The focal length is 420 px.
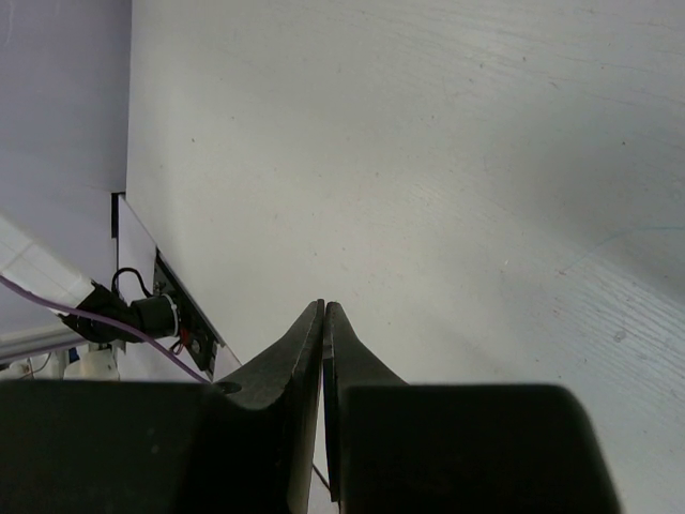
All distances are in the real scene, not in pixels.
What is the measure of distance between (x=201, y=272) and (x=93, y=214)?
384mm

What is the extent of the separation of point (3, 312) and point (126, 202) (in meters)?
0.298

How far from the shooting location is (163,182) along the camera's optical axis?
2.031ft

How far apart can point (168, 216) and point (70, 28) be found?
0.320m

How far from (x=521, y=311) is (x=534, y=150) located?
88 millimetres

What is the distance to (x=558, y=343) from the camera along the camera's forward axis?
0.737 ft

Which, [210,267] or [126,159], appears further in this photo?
[126,159]

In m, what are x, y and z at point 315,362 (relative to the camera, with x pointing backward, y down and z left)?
(-0.095, 0.022, 0.006)

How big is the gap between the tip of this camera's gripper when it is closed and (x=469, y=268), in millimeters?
139

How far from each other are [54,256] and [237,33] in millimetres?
341

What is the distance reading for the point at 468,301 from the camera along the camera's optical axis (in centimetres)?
26.2

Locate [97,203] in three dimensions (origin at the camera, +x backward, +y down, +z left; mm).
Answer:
(-787, -113, 464)

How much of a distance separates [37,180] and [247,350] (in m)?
0.518

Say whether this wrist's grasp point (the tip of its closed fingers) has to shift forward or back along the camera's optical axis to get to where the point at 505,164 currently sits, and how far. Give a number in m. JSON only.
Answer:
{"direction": "forward", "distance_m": 0.083}

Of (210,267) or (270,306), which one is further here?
(210,267)

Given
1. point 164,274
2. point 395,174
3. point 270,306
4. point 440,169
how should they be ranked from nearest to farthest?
point 440,169 → point 395,174 → point 270,306 → point 164,274

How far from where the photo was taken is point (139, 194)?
0.711 m

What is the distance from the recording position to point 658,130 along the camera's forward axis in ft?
0.590

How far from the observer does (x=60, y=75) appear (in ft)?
2.117

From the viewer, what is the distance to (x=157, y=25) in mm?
561

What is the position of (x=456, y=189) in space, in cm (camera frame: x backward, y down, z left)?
(-25.8, -4.6, -7.0)

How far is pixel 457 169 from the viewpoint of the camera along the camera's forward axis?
0.839 ft

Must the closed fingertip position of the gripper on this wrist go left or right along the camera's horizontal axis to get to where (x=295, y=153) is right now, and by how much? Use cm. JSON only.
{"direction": "left", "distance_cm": 3.5}

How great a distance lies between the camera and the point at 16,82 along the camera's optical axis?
0.617 m

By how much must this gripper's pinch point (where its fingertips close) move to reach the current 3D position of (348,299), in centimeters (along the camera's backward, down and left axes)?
(-19.7, 1.3, -1.1)

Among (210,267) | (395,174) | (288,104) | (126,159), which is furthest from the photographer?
(126,159)

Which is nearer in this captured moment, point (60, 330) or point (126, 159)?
point (126, 159)
